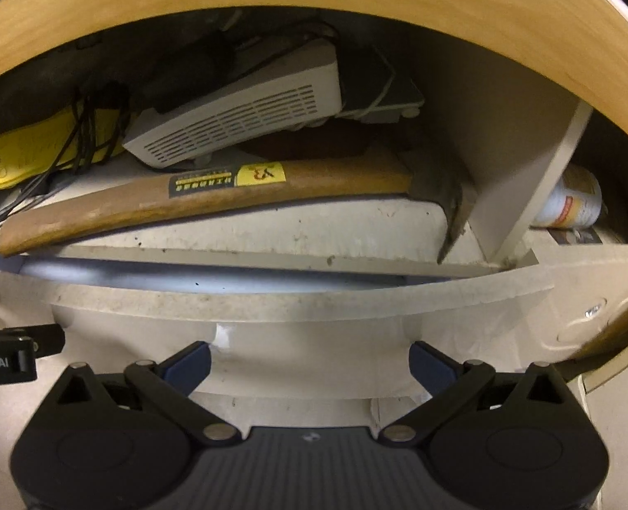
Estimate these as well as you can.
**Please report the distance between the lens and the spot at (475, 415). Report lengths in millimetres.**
55 mm

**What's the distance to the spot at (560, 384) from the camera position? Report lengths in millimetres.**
60 mm

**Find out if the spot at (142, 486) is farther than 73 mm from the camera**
nope

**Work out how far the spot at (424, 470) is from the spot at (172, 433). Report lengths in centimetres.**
4.9 cm

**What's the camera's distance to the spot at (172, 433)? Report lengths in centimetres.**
5.0 cm

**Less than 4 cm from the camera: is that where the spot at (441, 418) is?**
nope

